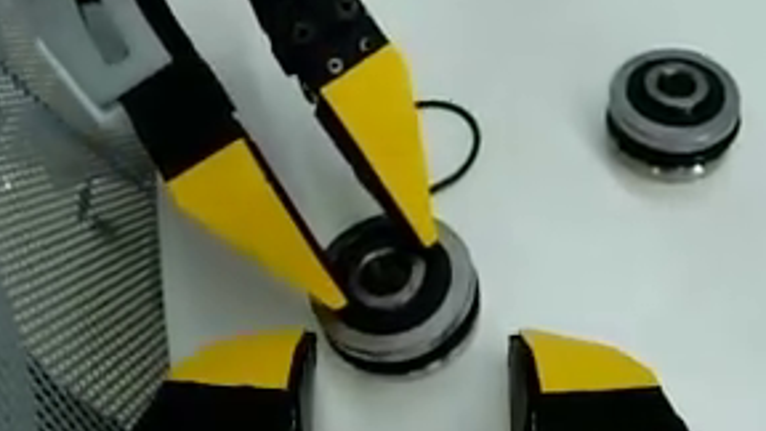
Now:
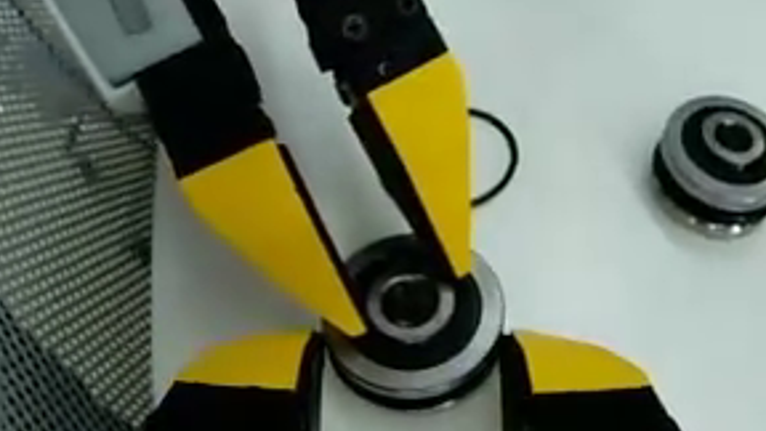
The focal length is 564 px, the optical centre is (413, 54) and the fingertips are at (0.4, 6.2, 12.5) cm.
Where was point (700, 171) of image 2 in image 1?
[648, 120]
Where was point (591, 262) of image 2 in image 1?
[556, 220]
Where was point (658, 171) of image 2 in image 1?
[610, 126]
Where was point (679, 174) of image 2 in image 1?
[628, 126]
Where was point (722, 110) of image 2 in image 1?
[664, 62]
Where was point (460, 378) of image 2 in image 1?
[439, 337]
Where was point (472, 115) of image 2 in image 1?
[427, 104]
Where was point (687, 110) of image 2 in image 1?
[630, 66]
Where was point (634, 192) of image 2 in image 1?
[590, 149]
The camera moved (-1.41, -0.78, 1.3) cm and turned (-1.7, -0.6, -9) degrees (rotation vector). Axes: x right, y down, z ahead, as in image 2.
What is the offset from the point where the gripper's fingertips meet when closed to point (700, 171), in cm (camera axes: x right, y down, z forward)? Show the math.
Same point in image 1: (648, 120)
Lens distortion: too large to triangulate
Estimated depth ≈ 13.5 cm
Right of the camera ≈ 7.7 cm
Down from the camera ≈ 3.1 cm
Offset = (right, down, depth) - fingertips = (7.7, 3.1, 13.5) - (0.4, 6.2, 12.5) = (7.3, -3.1, 1.0) cm
Between the fingers? no
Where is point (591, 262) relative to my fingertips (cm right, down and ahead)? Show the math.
Same point in image 1: (556, 220)
Lens distortion: too large to triangulate
Estimated depth ≈ 14.0 cm
Right of the camera ≈ 4.8 cm
Down from the camera ≈ 5.6 cm
Offset = (right, down, depth) - fingertips = (4.8, 5.6, 14.0) - (0.4, 6.2, 12.5) = (4.4, -0.6, 1.5) cm
Between the fingers? maybe
